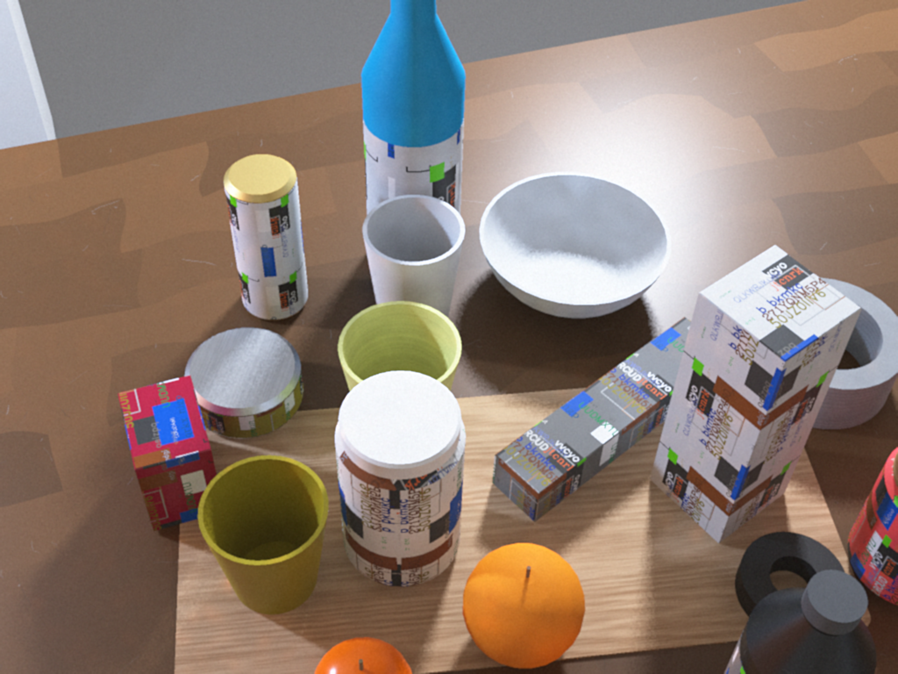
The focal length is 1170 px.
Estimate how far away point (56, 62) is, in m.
2.408
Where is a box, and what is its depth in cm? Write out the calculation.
Location: (592, 427)
Opposite edges: (582, 390), (628, 449)
Apparent size = sqrt((628 - 582)^2 + (449 - 390)^2) = 75 px
True size ≈ 5.4 cm
Distance = focal length * true size / apparent size = 1170 * 5.4 / 75 = 84.2 cm
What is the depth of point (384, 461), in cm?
68.5
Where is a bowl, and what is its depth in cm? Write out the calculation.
Location: (574, 243)
Opposite edges: (481, 244), (670, 244)
Apparent size = 670 - 481 = 189 px
True size ≈ 15.2 cm
Distance = focal length * true size / apparent size = 1170 * 15.2 / 189 = 94.1 cm
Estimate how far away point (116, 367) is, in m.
0.910
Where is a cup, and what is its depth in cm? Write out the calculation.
Location: (267, 527)
Opposite edges: (247, 606), (271, 456)
Apparent size = sqrt((271 - 247)^2 + (606 - 456)^2) = 152 px
True size ≈ 10.0 cm
Distance = focal length * true size / apparent size = 1170 * 10.0 / 152 = 77.0 cm
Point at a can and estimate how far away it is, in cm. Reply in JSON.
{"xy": [245, 382], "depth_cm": 85.5}
